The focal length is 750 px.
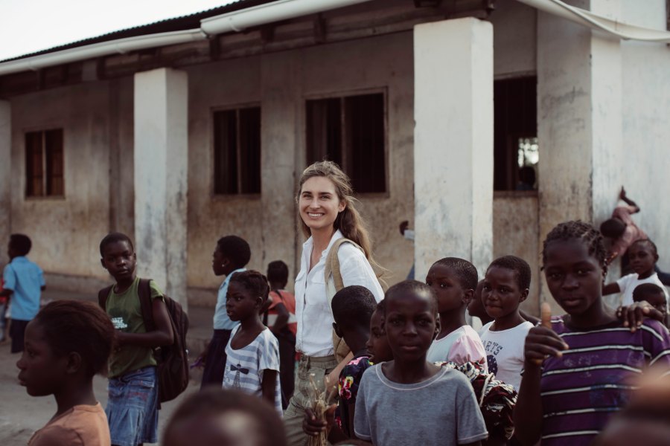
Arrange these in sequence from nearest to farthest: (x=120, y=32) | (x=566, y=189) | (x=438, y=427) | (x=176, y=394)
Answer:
(x=438, y=427), (x=176, y=394), (x=566, y=189), (x=120, y=32)

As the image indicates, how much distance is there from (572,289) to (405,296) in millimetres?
576

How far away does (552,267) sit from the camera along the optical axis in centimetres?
222

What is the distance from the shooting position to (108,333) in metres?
2.54

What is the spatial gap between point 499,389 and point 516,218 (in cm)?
569

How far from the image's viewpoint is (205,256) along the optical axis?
11148 millimetres

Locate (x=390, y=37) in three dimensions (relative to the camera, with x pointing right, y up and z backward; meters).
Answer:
(0.66, 2.22, -9.02)

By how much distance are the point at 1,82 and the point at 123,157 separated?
84.4 inches

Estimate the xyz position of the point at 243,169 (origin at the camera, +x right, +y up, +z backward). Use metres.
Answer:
(-1.31, 0.76, -10.79)

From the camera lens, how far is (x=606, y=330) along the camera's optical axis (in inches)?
85.3

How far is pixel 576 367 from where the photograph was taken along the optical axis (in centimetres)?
217

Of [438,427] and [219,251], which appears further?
[219,251]

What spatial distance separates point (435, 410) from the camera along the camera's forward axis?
2.36m

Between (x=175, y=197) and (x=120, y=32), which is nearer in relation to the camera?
(x=175, y=197)

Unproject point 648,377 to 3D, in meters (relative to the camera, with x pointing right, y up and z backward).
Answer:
(0.83, -0.41, -2.00)

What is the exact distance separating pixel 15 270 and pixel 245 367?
5579 mm

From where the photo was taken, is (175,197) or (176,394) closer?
(176,394)

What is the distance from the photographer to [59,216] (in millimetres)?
13391

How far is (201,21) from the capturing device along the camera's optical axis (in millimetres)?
8195

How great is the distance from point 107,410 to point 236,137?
23.6 feet

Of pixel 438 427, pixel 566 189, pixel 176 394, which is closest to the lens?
pixel 438 427

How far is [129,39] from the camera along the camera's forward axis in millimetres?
8844

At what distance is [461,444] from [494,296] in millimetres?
1128
